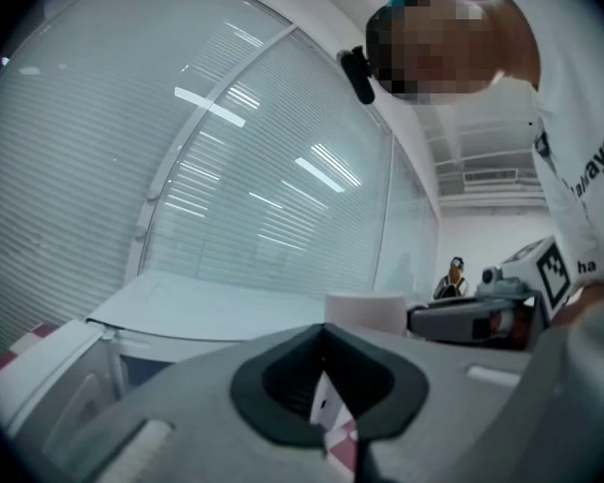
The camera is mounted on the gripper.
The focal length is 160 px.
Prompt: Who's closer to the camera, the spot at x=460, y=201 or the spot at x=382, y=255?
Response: spot at x=382, y=255

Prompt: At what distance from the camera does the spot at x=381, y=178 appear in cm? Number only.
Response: 111.2

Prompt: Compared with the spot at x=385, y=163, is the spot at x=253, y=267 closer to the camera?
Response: yes

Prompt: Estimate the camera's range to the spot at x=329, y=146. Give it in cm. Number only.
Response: 77.0

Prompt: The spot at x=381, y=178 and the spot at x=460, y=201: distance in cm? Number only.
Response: 270.1

